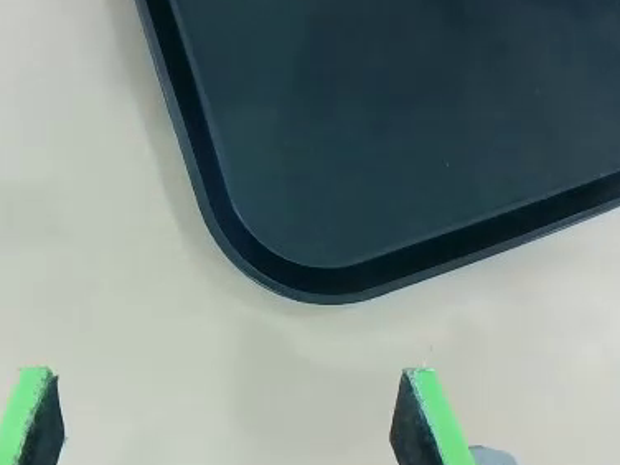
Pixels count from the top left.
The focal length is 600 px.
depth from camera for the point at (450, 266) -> About 266 mm.
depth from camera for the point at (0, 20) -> About 237 mm.
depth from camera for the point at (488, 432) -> About 292 mm.
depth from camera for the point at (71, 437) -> About 257 mm.
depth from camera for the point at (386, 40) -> About 264 mm.
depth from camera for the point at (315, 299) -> About 256 mm.
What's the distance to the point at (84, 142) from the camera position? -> It's roughly 249 mm from the lens.
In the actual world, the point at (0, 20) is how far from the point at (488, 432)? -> Approximately 317 mm.
